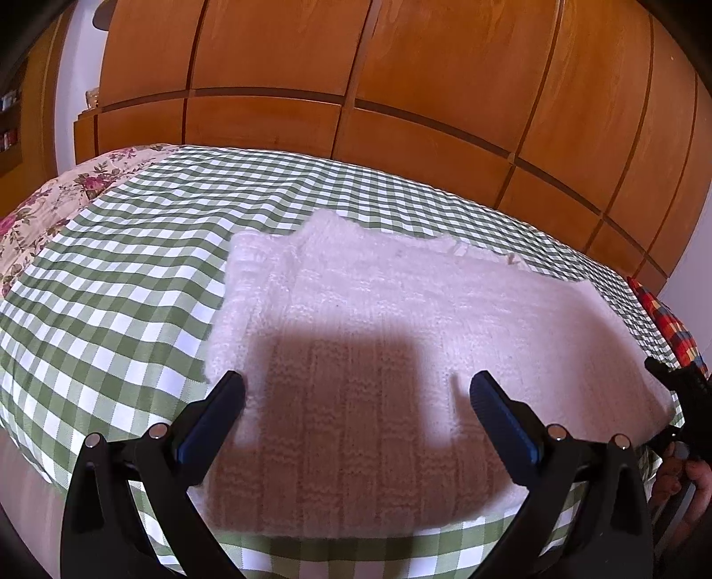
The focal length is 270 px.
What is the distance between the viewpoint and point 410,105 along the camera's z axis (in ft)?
1.441

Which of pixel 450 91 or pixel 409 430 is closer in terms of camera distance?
pixel 409 430

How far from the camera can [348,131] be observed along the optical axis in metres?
0.485

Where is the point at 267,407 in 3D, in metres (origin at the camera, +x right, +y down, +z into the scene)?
(-0.038, 0.047, 0.108)

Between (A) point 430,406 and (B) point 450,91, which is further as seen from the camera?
(B) point 450,91

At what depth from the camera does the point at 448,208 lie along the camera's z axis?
423mm

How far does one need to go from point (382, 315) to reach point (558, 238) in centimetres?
72.7

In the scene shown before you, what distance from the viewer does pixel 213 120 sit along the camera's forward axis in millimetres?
448

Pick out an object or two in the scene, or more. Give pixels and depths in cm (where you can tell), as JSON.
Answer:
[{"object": "flowery bedspread", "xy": [40, 214]}, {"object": "brown wooden wardrobe", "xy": [401, 89], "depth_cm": 41.7}, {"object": "bright checked pillow", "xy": [668, 321]}, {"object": "white knit pants", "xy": [401, 339], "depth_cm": 14.7}, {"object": "green checked cover", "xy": [111, 285]}]

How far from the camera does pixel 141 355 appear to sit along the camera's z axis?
0.392 feet

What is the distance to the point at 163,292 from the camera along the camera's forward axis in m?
0.155

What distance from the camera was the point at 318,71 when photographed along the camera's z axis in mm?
394

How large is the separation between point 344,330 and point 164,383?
0.342 feet

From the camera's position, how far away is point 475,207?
46.6 centimetres

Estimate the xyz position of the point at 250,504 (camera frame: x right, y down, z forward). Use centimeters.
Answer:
(-4.0, 8.0, 7.9)

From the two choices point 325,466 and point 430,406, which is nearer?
point 325,466

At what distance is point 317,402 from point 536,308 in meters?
0.186

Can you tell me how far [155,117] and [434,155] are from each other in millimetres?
671
